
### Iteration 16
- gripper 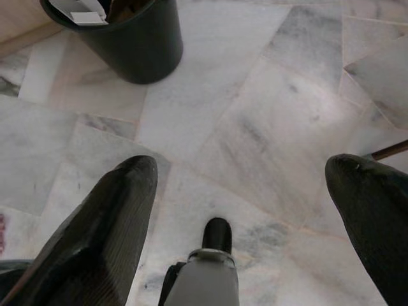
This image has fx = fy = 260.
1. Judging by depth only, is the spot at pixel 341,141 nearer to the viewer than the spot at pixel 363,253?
No.

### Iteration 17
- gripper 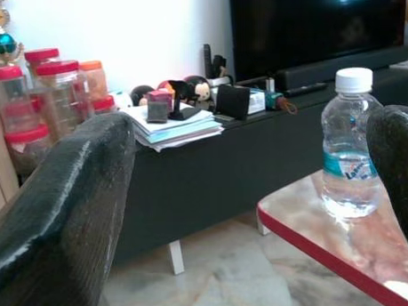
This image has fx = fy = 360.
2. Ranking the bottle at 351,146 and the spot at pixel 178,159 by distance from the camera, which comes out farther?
The spot at pixel 178,159 sits farther back.
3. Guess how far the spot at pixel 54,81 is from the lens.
About 92.7 cm.

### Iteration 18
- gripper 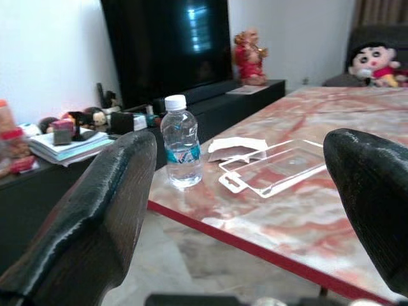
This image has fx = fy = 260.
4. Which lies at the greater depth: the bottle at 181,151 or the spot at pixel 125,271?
That would be the bottle at 181,151.
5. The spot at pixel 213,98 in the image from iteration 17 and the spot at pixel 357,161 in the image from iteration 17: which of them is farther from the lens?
The spot at pixel 213,98 in the image from iteration 17 is the farther one.
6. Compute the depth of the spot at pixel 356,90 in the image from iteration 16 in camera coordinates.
That's 69.2 cm.
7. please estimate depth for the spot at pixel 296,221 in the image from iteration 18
I'd say 29.2 cm.
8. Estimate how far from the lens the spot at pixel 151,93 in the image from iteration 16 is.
Depth: 74.9 cm.
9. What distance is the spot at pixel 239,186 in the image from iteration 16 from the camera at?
Its depth is about 67.2 cm.
